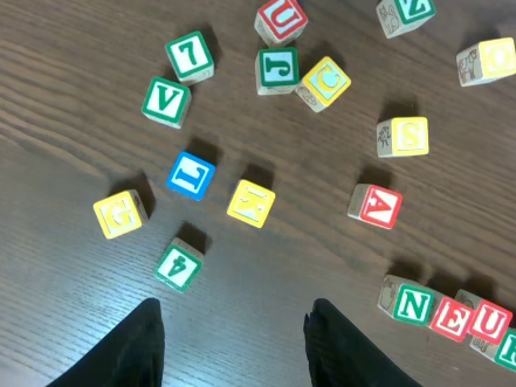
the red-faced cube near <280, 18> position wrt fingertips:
3.8 centimetres right, 6.0 centimetres up, 25.4 centimetres forward
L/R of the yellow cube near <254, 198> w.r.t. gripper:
Right
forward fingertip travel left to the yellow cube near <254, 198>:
19.4 centimetres
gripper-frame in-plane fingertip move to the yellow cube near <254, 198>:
1.8 centimetres right, 6.8 centimetres down
